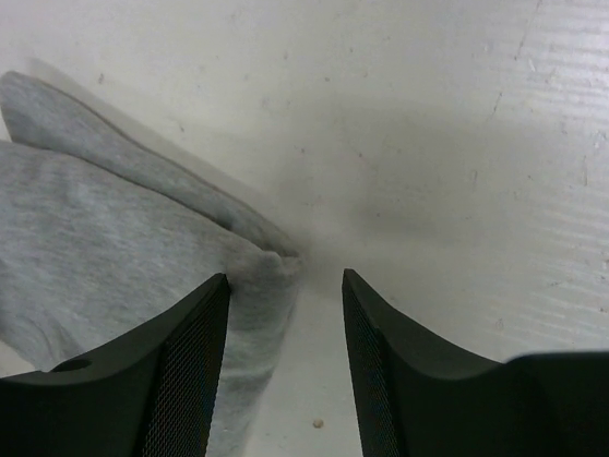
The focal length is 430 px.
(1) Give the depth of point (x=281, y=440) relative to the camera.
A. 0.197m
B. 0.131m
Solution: A. 0.197m
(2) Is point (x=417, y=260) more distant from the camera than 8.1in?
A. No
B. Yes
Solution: A. No
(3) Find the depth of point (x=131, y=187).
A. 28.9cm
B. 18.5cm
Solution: B. 18.5cm
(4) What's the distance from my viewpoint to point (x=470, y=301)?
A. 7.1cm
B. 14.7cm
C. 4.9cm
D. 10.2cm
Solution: B. 14.7cm
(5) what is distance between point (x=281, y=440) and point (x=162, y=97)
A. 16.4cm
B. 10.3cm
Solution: A. 16.4cm
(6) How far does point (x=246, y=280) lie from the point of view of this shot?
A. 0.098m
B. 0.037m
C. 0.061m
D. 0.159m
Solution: D. 0.159m
